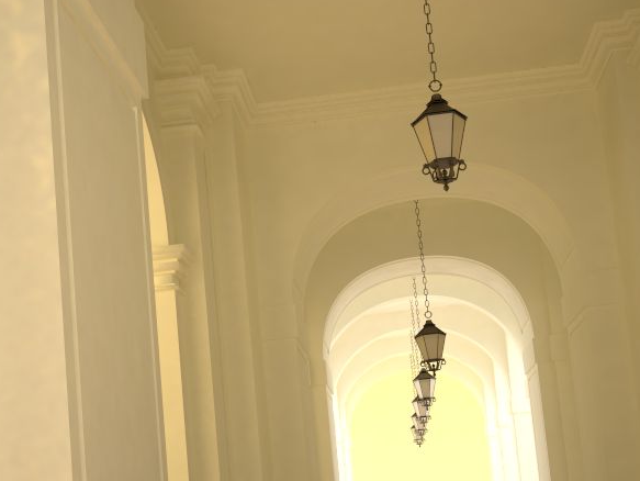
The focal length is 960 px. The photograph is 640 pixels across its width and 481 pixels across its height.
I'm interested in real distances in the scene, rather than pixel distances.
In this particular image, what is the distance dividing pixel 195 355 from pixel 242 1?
144 inches

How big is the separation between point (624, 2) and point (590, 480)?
5802 mm

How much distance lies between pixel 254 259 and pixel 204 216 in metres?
1.39

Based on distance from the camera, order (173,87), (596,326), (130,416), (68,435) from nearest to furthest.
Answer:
1. (68,435)
2. (130,416)
3. (173,87)
4. (596,326)

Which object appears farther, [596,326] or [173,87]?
[596,326]

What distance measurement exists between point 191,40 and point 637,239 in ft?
17.8

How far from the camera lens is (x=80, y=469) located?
11.2 ft

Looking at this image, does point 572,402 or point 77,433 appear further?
point 572,402

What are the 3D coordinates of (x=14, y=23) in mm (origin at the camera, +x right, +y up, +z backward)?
(-1154, 803, -3828)

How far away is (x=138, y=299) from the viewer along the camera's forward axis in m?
4.61

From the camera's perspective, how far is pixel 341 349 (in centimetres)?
2566

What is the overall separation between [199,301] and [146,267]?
5604 millimetres

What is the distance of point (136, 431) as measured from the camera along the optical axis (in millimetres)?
4240

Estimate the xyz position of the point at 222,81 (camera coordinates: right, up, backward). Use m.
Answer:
(-1.15, 1.83, -11.81)

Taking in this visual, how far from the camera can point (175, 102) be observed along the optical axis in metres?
11.0

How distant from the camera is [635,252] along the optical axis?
36.5 feet

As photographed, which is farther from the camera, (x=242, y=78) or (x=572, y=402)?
(x=572, y=402)

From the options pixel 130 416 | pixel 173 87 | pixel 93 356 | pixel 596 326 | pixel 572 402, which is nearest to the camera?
pixel 93 356

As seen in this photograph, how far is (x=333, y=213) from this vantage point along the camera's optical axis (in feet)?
42.9

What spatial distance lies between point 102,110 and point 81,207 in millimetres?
687

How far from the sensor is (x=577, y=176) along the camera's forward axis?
12.3 metres

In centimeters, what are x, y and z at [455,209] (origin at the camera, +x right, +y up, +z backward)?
(234, 51, -1700)

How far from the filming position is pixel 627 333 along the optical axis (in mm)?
11691
